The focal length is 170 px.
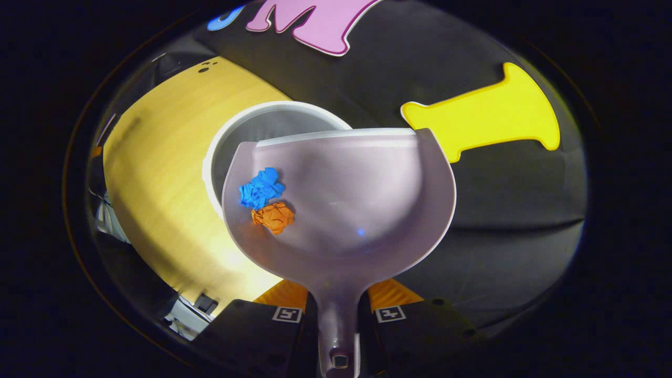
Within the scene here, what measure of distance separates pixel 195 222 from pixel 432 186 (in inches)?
19.44

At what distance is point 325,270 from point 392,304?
6.5cm

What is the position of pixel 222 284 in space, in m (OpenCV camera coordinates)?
(-0.303, 0.274, 0.300)

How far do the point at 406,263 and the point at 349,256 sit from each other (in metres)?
0.053

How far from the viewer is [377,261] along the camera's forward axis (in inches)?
4.91

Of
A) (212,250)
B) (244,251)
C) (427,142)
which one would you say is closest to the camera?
(244,251)

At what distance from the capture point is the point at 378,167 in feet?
0.530

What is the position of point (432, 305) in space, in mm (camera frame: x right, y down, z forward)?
(51, 68, 58)

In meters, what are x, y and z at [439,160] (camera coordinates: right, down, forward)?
(0.100, -0.036, 0.139)

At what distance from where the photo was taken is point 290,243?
14.8 cm

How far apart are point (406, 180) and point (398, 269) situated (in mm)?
97

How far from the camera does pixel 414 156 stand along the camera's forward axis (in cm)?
15.9

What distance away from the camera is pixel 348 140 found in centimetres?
16.1

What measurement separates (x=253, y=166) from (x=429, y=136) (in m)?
0.195

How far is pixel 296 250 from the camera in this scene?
0.144 metres

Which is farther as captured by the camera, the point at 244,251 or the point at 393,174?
the point at 393,174

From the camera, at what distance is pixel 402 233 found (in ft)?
0.464

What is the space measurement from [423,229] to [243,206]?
6.59 inches

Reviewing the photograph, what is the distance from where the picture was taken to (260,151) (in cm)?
16.9

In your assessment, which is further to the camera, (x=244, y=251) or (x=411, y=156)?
(x=411, y=156)

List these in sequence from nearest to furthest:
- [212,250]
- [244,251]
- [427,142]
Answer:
[244,251] < [427,142] < [212,250]

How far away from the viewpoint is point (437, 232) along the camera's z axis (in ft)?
0.370

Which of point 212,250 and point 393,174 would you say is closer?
point 393,174
